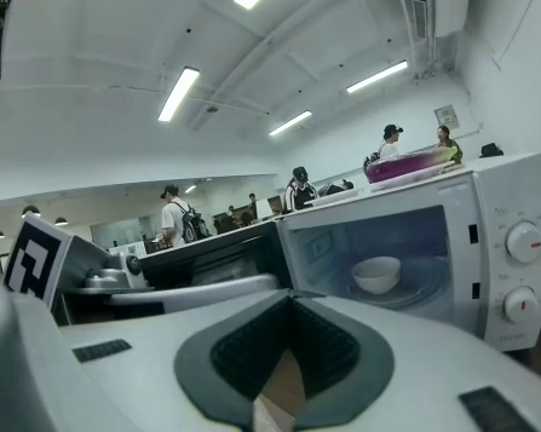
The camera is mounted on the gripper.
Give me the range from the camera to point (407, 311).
I'd estimate 23 cm.
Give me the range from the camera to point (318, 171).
I'd estimate 462 cm.
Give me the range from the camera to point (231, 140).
I'd estimate 438 cm.
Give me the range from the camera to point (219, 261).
I'd estimate 32 cm.
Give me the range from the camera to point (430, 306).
I'd estimate 21 cm.
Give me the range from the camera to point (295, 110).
I'd estimate 400 cm.
